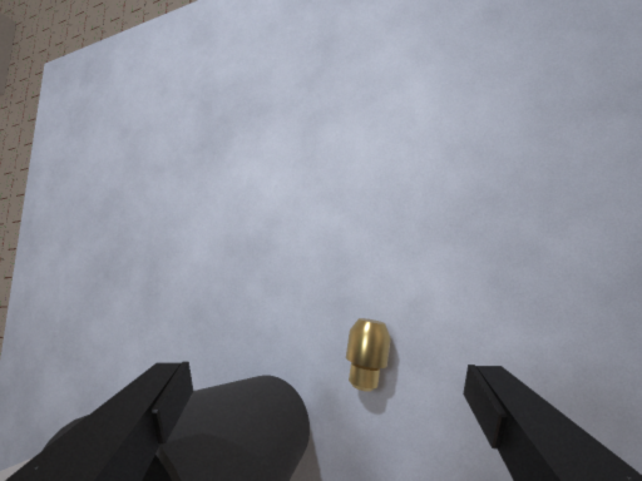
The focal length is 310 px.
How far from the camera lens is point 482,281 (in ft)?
0.561

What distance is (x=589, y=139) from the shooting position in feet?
0.540

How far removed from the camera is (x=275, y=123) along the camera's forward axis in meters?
0.235

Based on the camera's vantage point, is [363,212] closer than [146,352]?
Yes

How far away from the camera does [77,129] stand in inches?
12.43

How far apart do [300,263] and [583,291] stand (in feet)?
0.506

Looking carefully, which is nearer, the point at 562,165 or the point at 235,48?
the point at 562,165

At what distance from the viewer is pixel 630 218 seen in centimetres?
15.4

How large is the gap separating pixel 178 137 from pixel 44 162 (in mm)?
177

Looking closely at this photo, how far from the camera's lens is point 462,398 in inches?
6.51

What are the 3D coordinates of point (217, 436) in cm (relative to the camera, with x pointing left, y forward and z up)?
(3.8, 11.7, -7.3)

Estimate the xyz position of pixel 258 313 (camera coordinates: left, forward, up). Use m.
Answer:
(0.042, 0.214, -0.050)

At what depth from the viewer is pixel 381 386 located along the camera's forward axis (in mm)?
180

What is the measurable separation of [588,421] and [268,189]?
0.219 meters

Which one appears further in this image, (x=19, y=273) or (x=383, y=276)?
(x=19, y=273)

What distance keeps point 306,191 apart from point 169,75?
18.2 cm

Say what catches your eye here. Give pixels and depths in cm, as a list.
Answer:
- plug (368, 352): 16.3 cm
- cup (232, 434): 12.3 cm

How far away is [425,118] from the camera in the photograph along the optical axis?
0.196 meters
